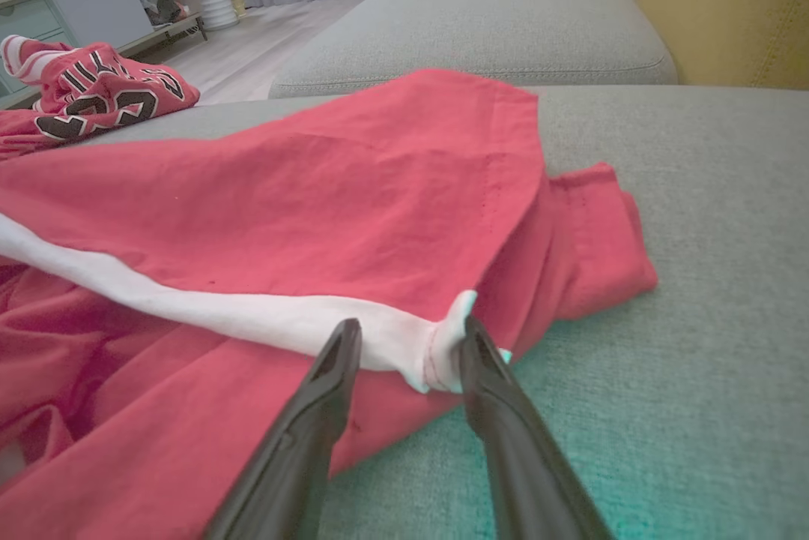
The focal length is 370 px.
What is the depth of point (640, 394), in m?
0.10
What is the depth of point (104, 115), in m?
0.34
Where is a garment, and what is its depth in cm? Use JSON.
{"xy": [374, 211], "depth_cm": 13.6}
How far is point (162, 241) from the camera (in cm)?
15.0
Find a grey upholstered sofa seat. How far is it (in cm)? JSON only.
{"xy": [541, 42], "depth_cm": 43.3}
